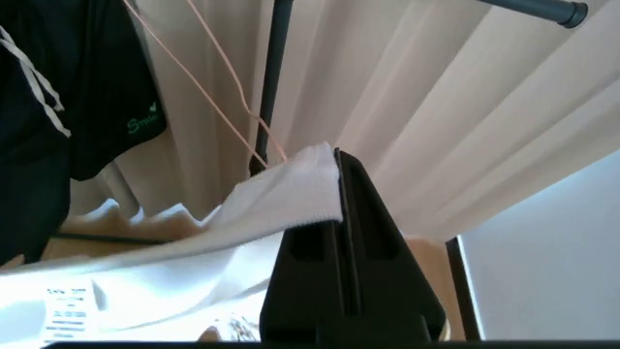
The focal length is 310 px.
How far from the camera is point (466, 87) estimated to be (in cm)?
71.2

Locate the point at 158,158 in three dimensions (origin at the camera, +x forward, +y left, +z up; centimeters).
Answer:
(97.3, 46.0, 4.9)

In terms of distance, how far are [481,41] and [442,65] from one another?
81 millimetres

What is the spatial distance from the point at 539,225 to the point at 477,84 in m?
0.709

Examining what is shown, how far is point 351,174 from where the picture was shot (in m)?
0.112

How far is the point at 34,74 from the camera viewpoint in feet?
1.437

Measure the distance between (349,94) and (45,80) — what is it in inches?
21.86

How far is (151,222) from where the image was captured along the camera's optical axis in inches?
50.88

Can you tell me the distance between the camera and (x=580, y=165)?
0.947 m

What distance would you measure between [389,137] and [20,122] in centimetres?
78.0

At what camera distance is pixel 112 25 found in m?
0.516

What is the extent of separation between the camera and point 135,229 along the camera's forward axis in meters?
1.266

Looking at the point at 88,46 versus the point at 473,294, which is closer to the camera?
the point at 88,46

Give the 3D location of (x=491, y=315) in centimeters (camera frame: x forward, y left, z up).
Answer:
(130.6, -76.7, -58.8)

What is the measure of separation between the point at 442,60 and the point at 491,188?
67.0 centimetres

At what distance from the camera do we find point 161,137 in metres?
0.882

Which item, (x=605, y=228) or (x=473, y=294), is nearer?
(x=605, y=228)

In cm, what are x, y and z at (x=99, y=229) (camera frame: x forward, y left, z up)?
(123.7, 82.1, -21.6)

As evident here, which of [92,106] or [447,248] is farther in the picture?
[447,248]

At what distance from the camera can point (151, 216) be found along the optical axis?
4.282ft

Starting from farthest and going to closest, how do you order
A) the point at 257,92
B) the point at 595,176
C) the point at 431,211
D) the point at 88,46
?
the point at 431,211, the point at 595,176, the point at 257,92, the point at 88,46

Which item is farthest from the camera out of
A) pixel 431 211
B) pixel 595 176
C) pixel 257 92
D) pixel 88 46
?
pixel 431 211

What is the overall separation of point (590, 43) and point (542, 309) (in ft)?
3.039
